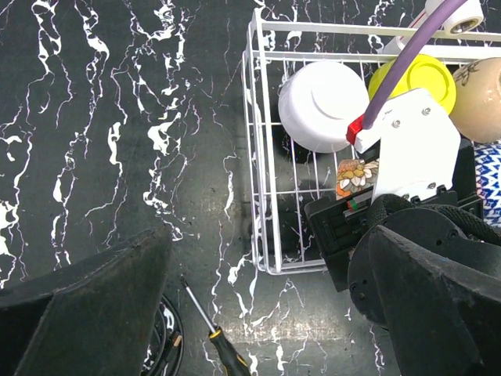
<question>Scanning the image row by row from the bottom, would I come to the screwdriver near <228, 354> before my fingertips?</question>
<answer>yes</answer>
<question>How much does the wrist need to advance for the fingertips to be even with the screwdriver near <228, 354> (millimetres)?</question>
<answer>22 millimetres</answer>
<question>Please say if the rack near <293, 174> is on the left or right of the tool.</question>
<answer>right</answer>
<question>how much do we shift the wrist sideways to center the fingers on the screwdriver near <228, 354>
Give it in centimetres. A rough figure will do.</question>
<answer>left 5 centimetres</answer>
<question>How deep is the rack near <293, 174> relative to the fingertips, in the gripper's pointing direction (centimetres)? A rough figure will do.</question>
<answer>22 centimetres</answer>
